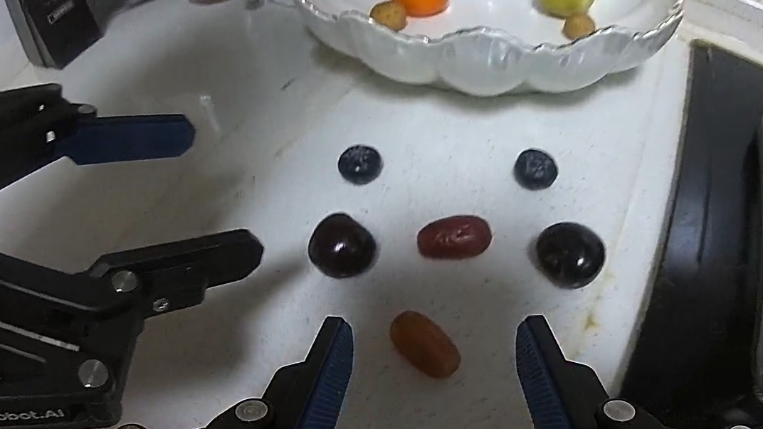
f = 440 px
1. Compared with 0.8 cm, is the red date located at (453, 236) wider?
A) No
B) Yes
B
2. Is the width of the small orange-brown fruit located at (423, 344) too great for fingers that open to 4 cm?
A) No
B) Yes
A
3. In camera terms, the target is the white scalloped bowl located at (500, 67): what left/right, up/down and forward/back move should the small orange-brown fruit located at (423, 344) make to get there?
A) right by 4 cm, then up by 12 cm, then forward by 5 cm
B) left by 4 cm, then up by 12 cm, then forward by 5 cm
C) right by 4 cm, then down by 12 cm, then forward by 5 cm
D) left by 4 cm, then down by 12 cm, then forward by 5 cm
A
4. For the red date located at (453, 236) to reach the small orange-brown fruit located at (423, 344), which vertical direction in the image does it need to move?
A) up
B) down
B
